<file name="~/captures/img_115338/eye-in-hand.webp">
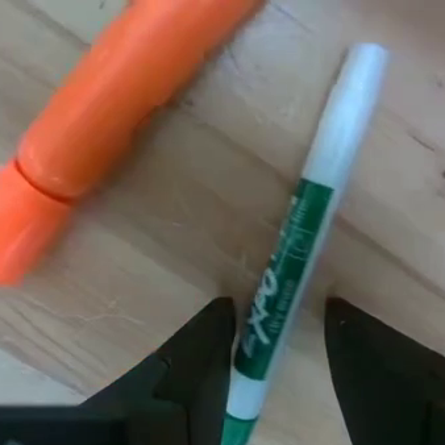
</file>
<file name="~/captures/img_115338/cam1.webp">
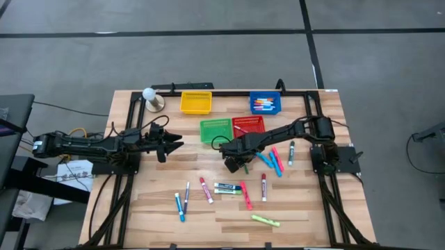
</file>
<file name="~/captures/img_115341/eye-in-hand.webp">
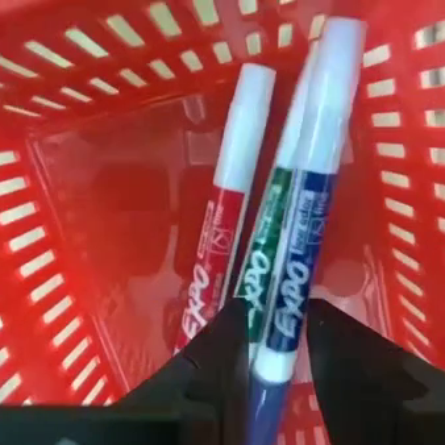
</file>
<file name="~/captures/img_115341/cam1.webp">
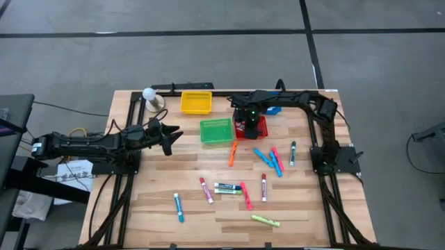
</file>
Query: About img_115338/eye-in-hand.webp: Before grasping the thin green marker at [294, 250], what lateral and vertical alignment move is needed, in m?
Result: 0.002 right, then 0.019 up
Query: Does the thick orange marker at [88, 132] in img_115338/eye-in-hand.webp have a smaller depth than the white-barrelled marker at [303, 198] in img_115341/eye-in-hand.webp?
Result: yes
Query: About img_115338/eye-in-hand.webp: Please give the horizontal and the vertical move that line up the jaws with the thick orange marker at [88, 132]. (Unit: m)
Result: 0.039 left, then 0.046 up
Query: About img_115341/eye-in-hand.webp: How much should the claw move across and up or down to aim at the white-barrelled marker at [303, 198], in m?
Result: 0.006 right, then 0.029 up
